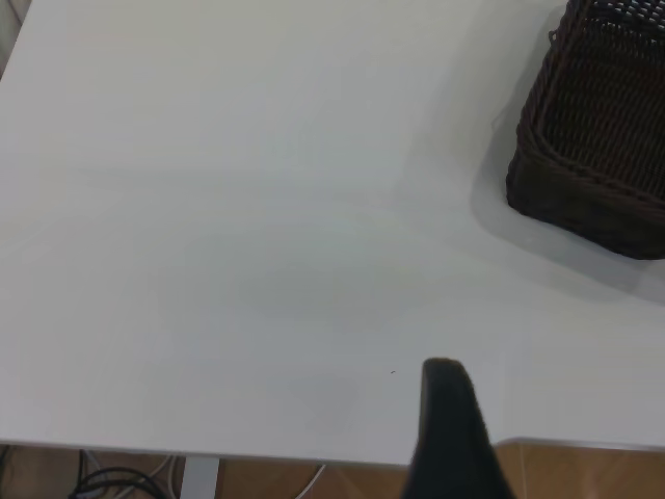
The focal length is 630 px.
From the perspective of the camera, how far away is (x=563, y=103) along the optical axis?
1.943ft

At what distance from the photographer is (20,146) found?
0.543 metres

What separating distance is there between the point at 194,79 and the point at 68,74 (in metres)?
0.112

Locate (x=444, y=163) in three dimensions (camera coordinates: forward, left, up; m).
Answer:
(0.569, -0.093, 0.084)

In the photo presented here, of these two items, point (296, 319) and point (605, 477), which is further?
point (605, 477)

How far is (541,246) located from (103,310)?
356 millimetres

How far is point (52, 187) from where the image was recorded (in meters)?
0.527

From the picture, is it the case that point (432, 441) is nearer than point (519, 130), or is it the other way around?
point (432, 441)

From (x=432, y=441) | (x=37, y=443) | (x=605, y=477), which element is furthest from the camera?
(x=605, y=477)

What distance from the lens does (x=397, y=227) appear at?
0.536 meters

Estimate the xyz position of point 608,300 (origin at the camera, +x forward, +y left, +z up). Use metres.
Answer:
(0.521, -0.218, -0.036)

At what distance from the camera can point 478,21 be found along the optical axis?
0.649m

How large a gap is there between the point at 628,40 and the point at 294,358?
45.9 centimetres

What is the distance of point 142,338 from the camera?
1.563 ft

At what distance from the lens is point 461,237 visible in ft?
1.760

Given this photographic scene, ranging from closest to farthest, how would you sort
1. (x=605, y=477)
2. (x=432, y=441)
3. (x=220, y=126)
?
(x=432, y=441) → (x=220, y=126) → (x=605, y=477)

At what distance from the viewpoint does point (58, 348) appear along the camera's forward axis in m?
0.468

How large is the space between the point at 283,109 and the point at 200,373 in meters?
0.253

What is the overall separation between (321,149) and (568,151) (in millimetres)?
218

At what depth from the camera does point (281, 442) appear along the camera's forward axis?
450 mm

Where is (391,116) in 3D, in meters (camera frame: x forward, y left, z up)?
(0.588, -0.048, 0.130)

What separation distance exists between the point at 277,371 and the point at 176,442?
85mm

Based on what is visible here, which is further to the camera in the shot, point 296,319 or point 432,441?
point 296,319
